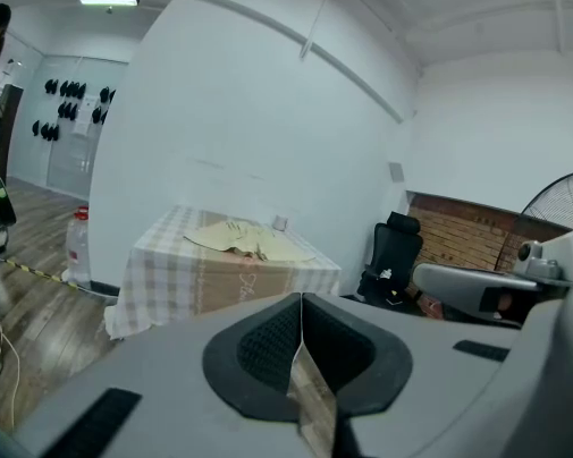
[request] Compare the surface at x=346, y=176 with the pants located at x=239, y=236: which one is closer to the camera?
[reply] the pants located at x=239, y=236
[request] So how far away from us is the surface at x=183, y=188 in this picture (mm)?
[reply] 919 millimetres
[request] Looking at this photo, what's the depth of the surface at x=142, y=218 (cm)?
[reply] 86.9 centimetres
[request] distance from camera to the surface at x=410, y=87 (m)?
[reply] 1.277 metres
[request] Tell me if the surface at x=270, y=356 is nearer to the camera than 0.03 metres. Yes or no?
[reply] no
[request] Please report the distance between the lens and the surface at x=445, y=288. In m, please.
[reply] 0.101 metres
